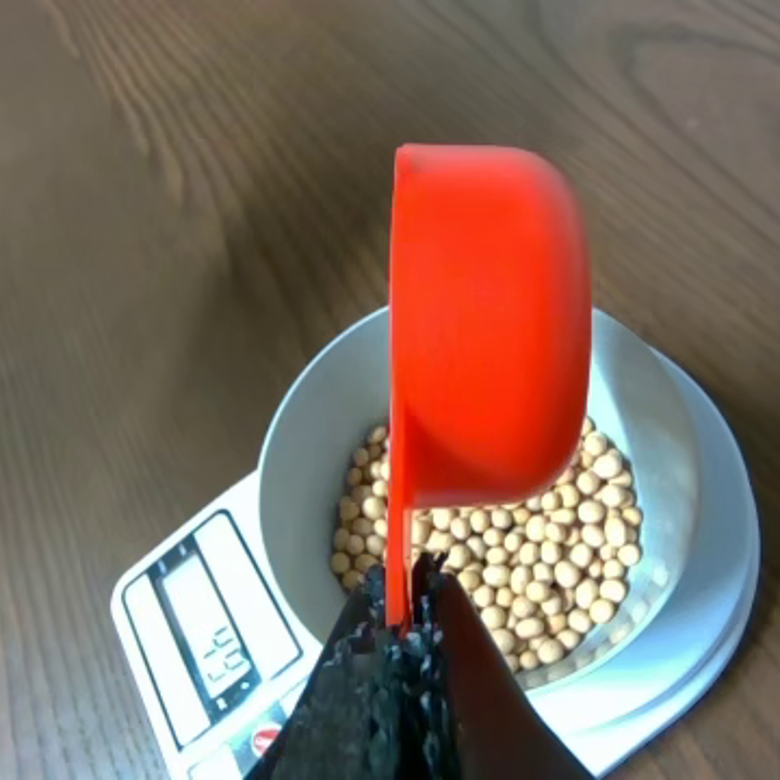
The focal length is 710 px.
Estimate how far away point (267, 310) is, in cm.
34.9
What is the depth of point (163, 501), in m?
0.309
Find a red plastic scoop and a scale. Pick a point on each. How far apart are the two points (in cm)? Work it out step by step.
Red plastic scoop: at (490, 269), depth ~ 9.9 cm
Scale: at (222, 648), depth ~ 24.9 cm
Difference across the image ~ 13.2 cm
Depth difference = 24.9 - 9.9 = 15.0 cm
Total distance = sqrt(difference across the image**2 + depth difference**2) = sqrt(13.2**2 + 15.0**2) = 20.0 cm
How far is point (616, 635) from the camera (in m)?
0.170
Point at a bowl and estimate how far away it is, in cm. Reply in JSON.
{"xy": [332, 408], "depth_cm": 22.4}
